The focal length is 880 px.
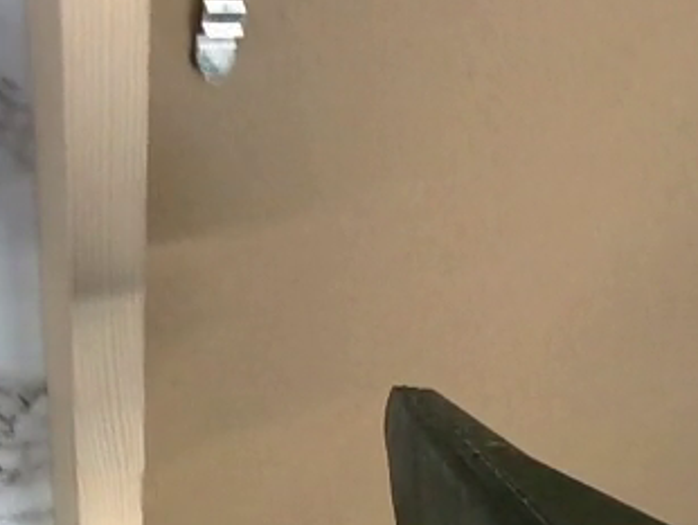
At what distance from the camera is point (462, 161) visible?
0.205m

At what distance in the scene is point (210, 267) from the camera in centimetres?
18.1

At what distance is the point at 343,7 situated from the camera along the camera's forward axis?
169 millimetres

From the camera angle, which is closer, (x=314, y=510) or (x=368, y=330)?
(x=368, y=330)

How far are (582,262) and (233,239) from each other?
10.8 centimetres

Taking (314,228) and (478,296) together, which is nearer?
(314,228)

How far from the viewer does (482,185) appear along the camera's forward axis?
0.697 ft

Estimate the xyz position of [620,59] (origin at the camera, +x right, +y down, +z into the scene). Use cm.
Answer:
(6.2, -4.7, 21.7)

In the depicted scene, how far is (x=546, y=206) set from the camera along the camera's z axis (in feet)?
0.748

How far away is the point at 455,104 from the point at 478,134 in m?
0.011

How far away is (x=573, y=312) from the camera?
256 mm

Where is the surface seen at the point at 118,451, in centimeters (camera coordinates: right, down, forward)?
(-4.8, 3.9, 17.7)

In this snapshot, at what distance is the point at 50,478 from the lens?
19.4 centimetres

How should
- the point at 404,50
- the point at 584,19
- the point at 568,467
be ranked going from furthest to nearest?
the point at 568,467 > the point at 584,19 > the point at 404,50

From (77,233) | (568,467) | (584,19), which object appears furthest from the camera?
(568,467)

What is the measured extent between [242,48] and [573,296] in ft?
0.428

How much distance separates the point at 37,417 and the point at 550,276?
0.451ft

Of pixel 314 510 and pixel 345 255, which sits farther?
pixel 314 510

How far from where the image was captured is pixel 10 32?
0.144 metres

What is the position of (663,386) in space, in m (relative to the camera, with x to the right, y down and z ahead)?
(0.103, 0.041, 0.304)

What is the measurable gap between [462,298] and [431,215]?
0.098ft

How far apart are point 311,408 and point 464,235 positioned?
5.6 cm

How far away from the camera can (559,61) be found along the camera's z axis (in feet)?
0.677
